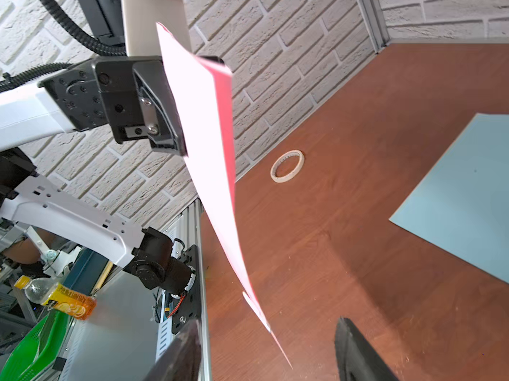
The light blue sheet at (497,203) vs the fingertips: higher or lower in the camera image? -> Higher.
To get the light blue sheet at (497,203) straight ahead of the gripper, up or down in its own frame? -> Down.
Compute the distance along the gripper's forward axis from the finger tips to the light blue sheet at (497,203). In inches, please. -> About 7.4 inches.
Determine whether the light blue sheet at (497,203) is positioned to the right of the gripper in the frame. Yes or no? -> Yes.
